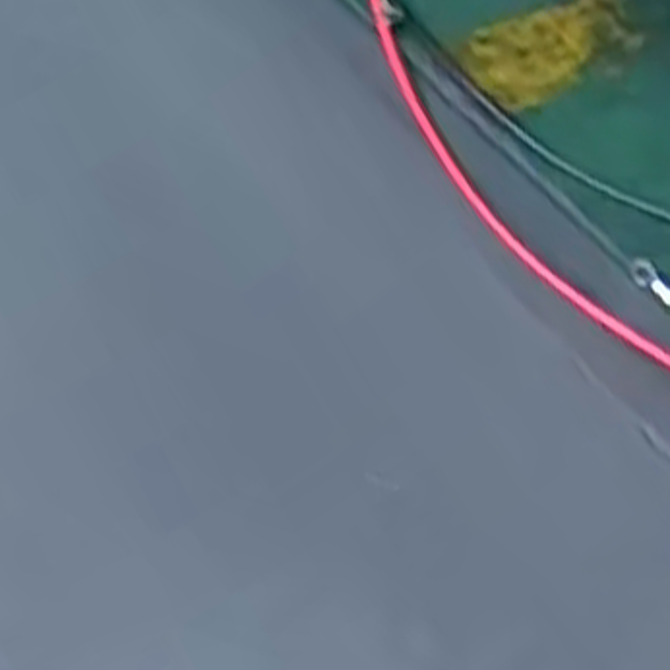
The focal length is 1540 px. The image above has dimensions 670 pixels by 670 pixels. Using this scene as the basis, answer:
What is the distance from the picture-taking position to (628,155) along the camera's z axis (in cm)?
56.5

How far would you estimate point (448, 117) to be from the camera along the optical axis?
0.575 m

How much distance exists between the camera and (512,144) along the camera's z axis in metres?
0.570

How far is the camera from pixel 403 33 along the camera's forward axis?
23.69 inches

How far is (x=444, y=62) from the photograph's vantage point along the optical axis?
594 mm

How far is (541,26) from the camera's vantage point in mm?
609

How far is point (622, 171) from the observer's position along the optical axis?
0.562 m

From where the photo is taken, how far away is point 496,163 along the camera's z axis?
1.848ft

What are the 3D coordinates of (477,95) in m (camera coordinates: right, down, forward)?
(0.054, -0.092, 0.586)

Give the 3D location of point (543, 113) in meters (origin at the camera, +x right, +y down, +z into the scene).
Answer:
(0.080, -0.085, 0.585)

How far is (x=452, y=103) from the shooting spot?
0.580m
